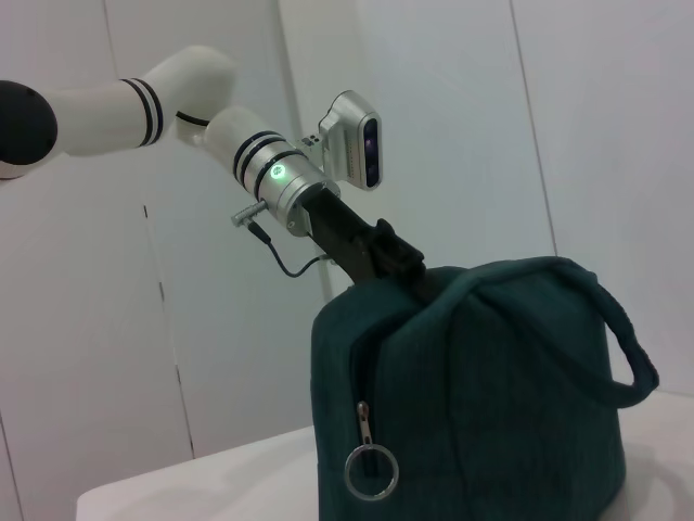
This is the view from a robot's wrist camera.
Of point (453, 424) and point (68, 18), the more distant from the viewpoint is point (68, 18).
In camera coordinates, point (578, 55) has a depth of 699 millimeters.
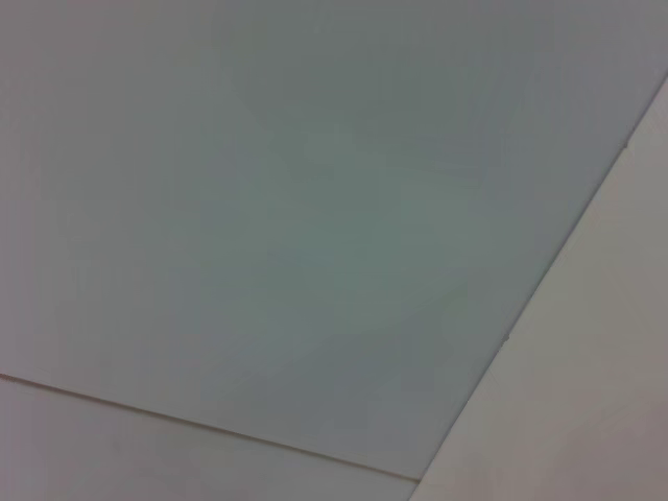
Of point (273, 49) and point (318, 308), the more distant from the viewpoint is point (318, 308).
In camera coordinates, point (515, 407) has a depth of 408 millimeters.
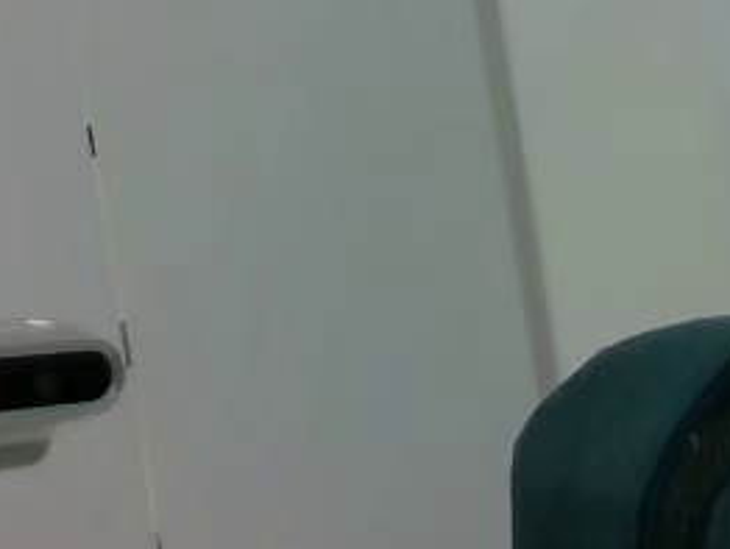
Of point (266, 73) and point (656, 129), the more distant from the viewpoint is point (266, 73).
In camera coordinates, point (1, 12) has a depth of 1506 millimeters.
